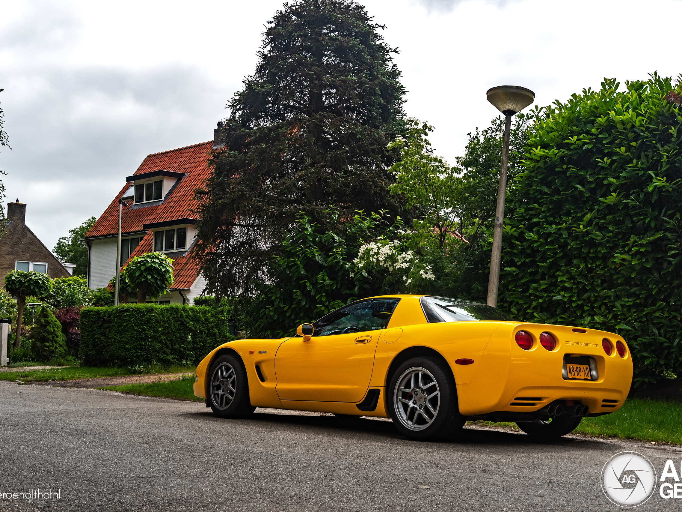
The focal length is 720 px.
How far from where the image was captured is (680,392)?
377 inches

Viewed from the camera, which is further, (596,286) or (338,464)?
(596,286)

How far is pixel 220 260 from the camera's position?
25.4 m

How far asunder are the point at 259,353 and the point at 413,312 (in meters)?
2.06

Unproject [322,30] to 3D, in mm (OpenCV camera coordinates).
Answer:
(-667, -8040, 25552)

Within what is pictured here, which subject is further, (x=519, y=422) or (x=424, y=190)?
(x=424, y=190)

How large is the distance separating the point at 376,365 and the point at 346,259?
6078 millimetres

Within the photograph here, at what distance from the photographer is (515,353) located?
5848mm

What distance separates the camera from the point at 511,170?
40.0ft

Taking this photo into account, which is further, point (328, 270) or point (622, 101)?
point (328, 270)

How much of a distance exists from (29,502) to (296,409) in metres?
4.07

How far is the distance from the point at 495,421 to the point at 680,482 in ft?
6.68

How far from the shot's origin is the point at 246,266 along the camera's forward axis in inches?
969

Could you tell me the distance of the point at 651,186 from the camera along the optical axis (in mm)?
9333

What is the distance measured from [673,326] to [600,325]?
974 millimetres

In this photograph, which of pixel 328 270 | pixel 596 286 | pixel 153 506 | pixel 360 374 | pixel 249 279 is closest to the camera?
pixel 153 506

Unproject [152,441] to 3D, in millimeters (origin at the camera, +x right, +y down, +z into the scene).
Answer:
(-1564, 1541, 5982)

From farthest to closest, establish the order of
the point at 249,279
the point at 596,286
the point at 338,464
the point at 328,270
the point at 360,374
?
the point at 249,279, the point at 328,270, the point at 596,286, the point at 360,374, the point at 338,464

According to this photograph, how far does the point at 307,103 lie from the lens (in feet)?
82.9

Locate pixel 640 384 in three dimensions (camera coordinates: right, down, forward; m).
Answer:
(4.23, 1.81, 10.02)

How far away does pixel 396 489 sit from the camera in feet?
13.7

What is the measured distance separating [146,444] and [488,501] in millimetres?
3088

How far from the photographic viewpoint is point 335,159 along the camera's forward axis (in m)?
23.7
